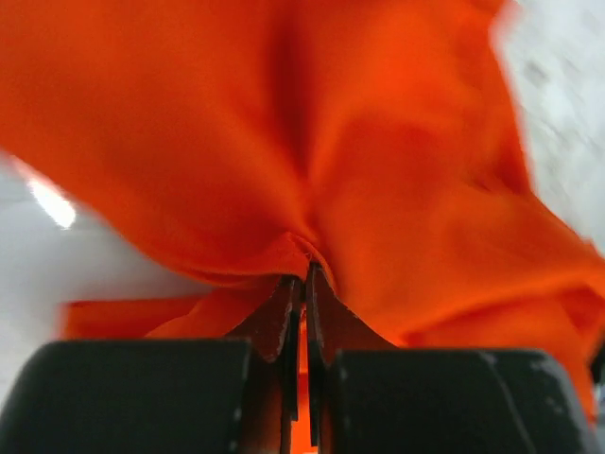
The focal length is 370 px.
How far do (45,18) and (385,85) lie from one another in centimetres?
13.0

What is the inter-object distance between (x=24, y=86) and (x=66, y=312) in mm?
85

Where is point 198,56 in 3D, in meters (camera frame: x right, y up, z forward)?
(-0.041, 0.064, 0.137)

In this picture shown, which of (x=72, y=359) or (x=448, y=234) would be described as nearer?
(x=72, y=359)

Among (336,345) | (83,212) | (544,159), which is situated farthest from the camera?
(544,159)

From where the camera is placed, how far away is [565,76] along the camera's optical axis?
231mm

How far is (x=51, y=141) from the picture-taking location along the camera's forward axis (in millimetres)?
129

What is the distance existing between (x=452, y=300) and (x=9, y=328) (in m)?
0.20

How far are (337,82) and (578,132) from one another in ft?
0.66

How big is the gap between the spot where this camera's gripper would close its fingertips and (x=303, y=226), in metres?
0.02

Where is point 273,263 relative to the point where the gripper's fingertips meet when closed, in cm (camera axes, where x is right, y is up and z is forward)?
(-1.3, 0.4, 0.6)

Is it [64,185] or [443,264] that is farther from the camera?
[443,264]

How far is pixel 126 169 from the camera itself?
140mm

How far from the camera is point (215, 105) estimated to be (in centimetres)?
14.2

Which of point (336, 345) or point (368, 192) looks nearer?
point (336, 345)

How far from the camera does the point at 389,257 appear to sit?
0.599 ft

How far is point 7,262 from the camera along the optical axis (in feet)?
0.44

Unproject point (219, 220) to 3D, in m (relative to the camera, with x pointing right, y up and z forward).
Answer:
(-0.037, 0.003, 0.157)

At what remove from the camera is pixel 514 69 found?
211 millimetres

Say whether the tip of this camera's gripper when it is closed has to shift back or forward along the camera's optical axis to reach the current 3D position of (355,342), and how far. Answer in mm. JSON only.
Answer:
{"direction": "back", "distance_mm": 74}

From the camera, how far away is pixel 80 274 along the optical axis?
0.479 feet

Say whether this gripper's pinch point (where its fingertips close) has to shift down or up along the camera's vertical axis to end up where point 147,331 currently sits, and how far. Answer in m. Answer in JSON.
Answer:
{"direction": "down", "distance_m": 0.026}

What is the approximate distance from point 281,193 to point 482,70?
129 mm

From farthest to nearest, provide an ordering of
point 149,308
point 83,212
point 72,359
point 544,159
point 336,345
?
point 544,159, point 149,308, point 83,212, point 336,345, point 72,359

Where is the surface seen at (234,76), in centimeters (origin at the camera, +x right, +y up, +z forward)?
(-2.9, 6.0, 14.5)

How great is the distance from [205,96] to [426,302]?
14.5 cm

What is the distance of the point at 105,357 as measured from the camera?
0.03 m
